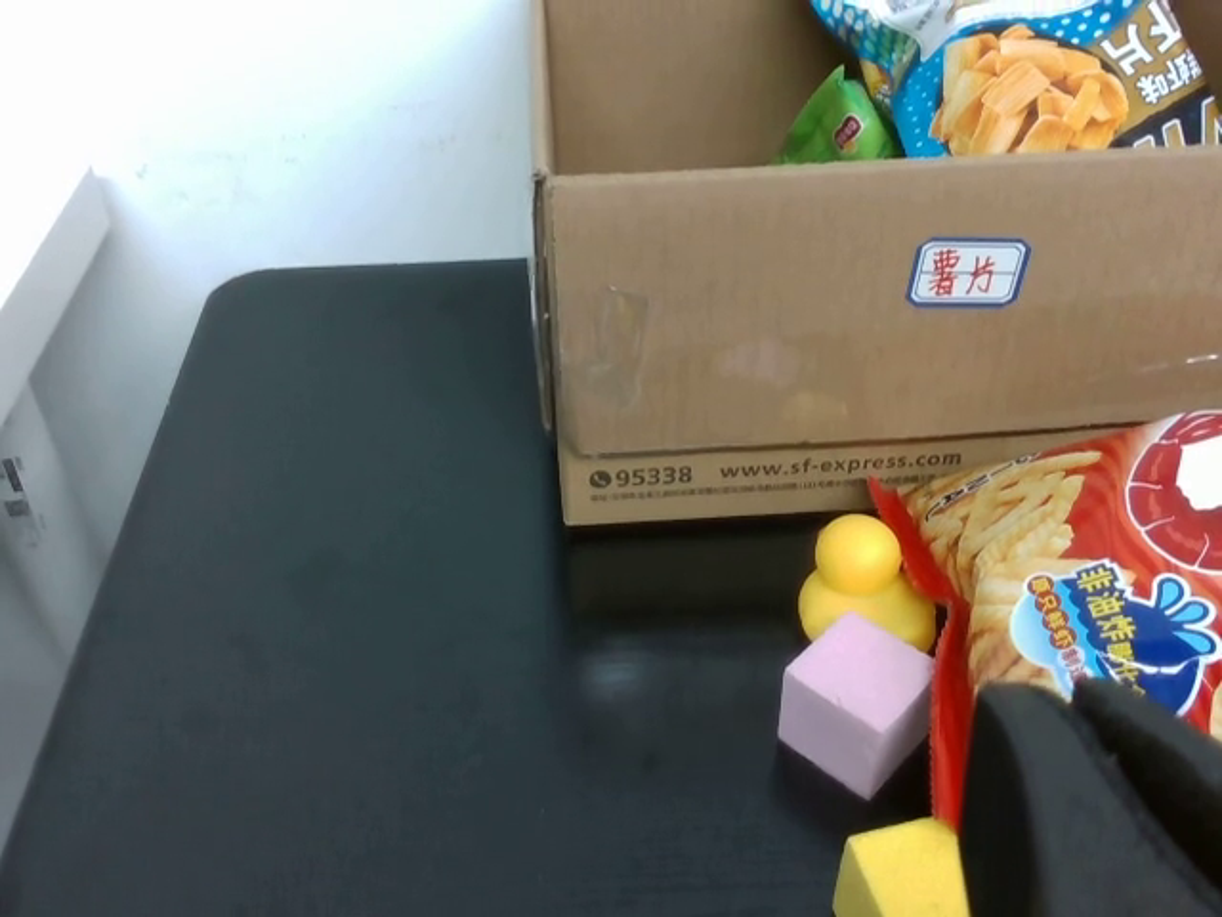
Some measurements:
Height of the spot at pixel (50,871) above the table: 0.0 cm
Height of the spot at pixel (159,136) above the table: 8.1 cm
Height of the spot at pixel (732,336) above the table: 9.4 cm
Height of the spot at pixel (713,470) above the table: 3.0 cm
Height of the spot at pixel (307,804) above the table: 0.0 cm
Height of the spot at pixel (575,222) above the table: 14.0 cm
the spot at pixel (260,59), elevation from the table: 11.5 cm
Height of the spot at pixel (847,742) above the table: 2.0 cm
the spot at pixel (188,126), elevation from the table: 8.5 cm
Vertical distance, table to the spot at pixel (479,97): 8.9 cm
